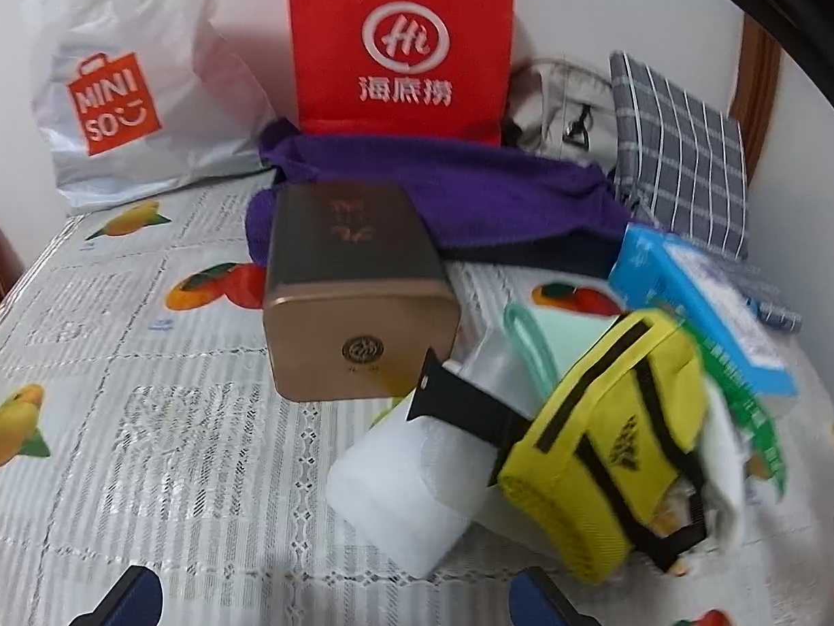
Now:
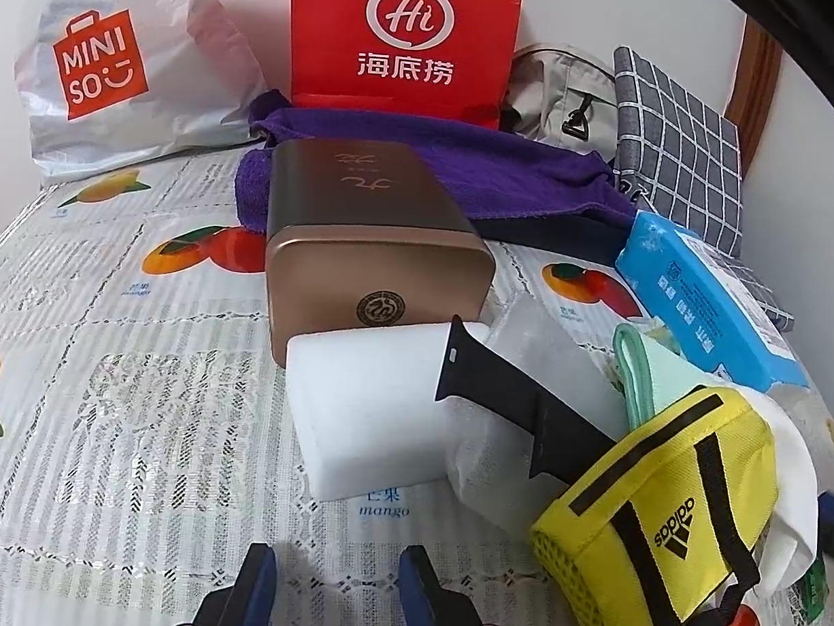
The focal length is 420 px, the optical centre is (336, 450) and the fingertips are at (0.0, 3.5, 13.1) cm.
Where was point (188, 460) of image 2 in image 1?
[207, 478]
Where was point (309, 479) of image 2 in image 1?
[305, 493]
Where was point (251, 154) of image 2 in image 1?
[258, 195]
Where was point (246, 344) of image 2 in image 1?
[256, 377]
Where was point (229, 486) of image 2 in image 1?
[240, 499]
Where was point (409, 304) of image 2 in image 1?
[387, 344]
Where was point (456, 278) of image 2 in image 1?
[428, 320]
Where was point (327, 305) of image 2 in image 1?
[316, 351]
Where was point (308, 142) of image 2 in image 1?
[307, 185]
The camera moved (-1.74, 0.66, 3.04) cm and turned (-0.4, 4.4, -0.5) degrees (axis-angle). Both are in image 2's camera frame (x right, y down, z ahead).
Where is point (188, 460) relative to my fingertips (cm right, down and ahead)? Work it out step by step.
Same point in image 1: (207, 478)
Lens distortion: small
Without the rotation = (207, 478) rotated by (0.4, -4.4, 0.5) degrees = (171, 474)
Parallax in x = 171 - 188 = -17 px
Pixels from centre = 171 - 336 = -165 px
Depth = (focal length * move right - pixels from centre * move ahead) / parallax = (420 * (-1.74) - (-165) * 3.04) / (-17) = (-730.8 - (-501.6)) / (-17) = -229.2 / (-17) = 13.5 cm
Right of the camera: about -5.0 cm
Down from the camera: about 0.3 cm
From the fingertips = (right, down, depth) - fingertips = (-5.0, 0.3, 13.5) - (0.0, 3.5, 13.1) = (-5.0, -3.2, 0.4) cm
Is that point where the fingertips would close? no
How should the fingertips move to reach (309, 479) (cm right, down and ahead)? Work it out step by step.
Same point in image 1: (305, 493)
Lens distortion: small
Without the rotation = (305, 493) rotated by (0.4, -4.4, 0.5) degrees = (272, 490)
Parallax in x = 272 - 309 = -37 px
Pixels from centre = 272 - 336 = -64 px
Depth = (focal length * move right - pixels from centre * move ahead) / parallax = (420 * (-1.74) - (-64) * 3.04) / (-37) = (-730.8 - (-194.56)) / (-37) = -536.24 / (-37) = 14.5 cm
Right of the camera = (x - centre x) * depth / focal length = (309 - 336) * 14.5 / 420 = -0.9 cm
Down from the camera = (y - centre y) * depth / focal length = (479 - 450) * 14.5 / 420 = 1.0 cm
From the fingertips = (right, down, depth) - fingertips = (-0.9, 1.0, 14.5) - (0.0, 3.5, 13.1) = (-0.9, -2.5, 1.4) cm
Is that point where the fingertips would close? no
